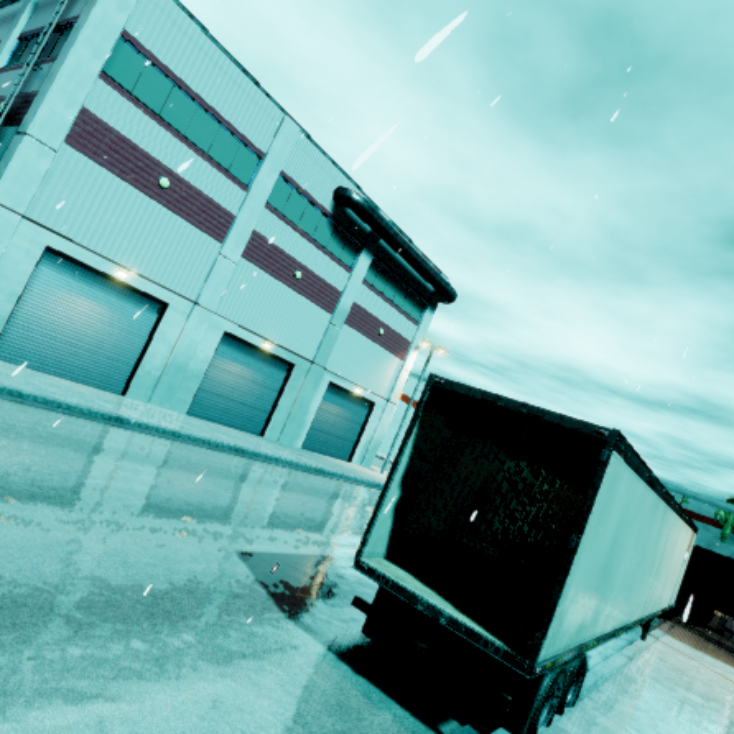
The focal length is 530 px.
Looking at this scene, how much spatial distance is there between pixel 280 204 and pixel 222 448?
12860 mm

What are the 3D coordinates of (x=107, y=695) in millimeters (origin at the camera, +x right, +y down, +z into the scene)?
(-2243, 2897, 4864)

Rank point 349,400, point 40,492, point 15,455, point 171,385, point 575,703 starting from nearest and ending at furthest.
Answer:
point 575,703 < point 40,492 < point 15,455 < point 171,385 < point 349,400

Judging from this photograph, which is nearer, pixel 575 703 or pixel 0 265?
pixel 575 703

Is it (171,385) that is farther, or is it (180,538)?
(171,385)

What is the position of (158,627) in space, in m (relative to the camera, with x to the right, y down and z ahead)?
(-2.35, 3.01, 6.31)

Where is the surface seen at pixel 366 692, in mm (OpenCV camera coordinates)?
(18, 4033, 6455)

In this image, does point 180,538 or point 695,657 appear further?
point 695,657

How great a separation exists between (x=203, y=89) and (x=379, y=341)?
17168 mm

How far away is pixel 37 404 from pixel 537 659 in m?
15.5

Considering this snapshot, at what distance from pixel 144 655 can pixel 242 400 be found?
2350 cm

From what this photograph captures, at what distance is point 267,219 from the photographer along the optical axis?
26.8 meters

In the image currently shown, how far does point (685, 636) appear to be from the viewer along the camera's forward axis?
18.1 m

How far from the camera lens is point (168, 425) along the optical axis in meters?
20.4

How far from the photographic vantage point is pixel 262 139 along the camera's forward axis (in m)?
25.6

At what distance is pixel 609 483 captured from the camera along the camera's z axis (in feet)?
19.5

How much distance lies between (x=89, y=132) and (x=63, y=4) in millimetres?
6592

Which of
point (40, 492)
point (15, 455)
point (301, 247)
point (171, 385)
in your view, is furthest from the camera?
point (301, 247)

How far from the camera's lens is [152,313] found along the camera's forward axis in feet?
79.7

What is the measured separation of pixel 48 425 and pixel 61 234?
9.31 m

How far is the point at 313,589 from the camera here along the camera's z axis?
30.8 ft

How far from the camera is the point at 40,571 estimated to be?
6.66m

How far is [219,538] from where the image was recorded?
10.3 meters
